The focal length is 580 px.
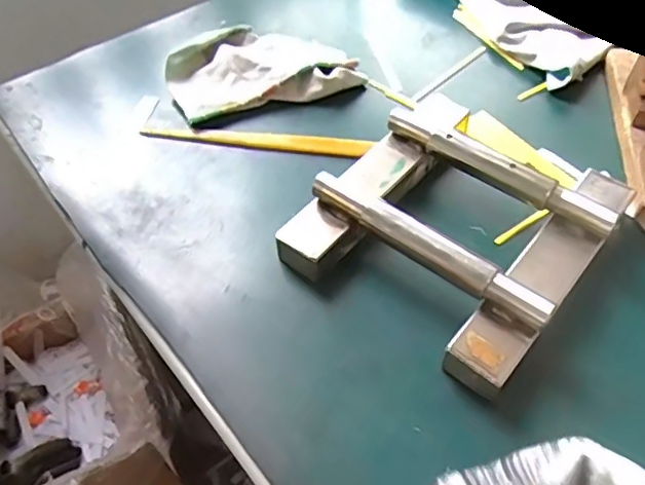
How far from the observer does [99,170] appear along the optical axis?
0.48m

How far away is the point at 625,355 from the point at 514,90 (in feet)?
0.91

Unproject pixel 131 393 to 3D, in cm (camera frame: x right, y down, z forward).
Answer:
(-22.1, 17.4, 67.2)

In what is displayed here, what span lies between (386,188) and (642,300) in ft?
0.61

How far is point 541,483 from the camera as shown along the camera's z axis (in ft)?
0.55

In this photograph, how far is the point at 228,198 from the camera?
0.46 meters

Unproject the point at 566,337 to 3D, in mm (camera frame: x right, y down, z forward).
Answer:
(151, 59, 360)

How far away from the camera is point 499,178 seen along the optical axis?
405 mm

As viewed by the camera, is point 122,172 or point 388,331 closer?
point 388,331

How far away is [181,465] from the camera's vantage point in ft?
3.28

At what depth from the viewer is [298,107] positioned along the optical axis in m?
0.54

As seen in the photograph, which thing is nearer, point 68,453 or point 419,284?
point 419,284

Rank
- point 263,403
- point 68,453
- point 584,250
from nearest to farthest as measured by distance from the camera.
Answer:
point 263,403
point 584,250
point 68,453

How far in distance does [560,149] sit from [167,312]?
1.140ft

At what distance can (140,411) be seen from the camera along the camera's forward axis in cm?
65.6

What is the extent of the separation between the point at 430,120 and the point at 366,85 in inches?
3.96

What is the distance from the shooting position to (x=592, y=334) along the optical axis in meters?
0.36

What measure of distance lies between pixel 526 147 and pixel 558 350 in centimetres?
19.8

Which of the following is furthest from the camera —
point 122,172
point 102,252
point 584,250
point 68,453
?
point 68,453

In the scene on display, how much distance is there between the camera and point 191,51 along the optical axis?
557mm

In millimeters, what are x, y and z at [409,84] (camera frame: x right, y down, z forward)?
(82, -149, 549)

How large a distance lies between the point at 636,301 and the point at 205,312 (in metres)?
0.29

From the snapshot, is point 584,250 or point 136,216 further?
point 136,216
